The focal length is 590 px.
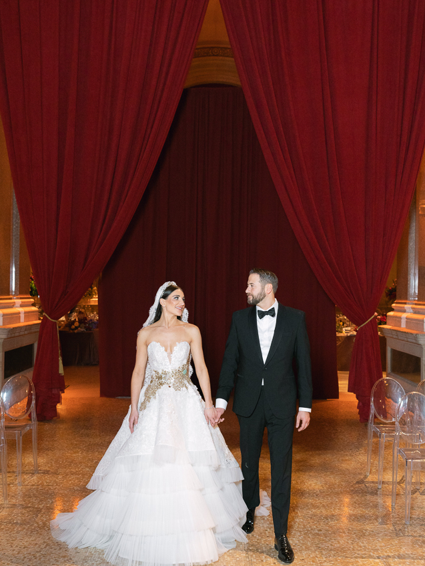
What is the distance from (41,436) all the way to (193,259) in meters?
3.54

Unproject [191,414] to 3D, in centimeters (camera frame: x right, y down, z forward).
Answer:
(-12, 78, 350)

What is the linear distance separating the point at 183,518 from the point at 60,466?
2.15 m

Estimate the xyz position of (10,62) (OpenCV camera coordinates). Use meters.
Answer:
(-2.10, -2.29, 6.18)

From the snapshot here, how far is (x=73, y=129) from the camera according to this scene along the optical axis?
6.09 m

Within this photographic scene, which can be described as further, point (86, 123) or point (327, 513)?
point (86, 123)

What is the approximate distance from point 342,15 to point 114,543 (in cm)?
531

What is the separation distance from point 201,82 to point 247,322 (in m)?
7.17

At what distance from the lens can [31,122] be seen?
20.2 feet

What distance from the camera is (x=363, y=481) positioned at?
459cm

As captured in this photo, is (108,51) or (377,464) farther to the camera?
(108,51)

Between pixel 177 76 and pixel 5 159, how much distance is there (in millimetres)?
2093

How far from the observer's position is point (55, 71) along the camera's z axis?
6139 mm

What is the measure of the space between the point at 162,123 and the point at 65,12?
5.04 ft

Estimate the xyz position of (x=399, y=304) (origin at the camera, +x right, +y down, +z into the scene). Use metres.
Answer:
(2.07, 0.23, 6.51)

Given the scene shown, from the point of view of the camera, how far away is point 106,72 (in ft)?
20.1

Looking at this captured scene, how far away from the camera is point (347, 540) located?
3.46 meters

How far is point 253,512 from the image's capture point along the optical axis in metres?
3.55

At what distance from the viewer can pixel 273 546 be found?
336cm

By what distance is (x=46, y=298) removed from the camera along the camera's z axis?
248 inches

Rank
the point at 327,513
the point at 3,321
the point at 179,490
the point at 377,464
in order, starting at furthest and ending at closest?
the point at 3,321 → the point at 377,464 → the point at 327,513 → the point at 179,490

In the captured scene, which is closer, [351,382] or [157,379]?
[157,379]

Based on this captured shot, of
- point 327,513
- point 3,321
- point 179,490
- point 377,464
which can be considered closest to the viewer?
point 179,490
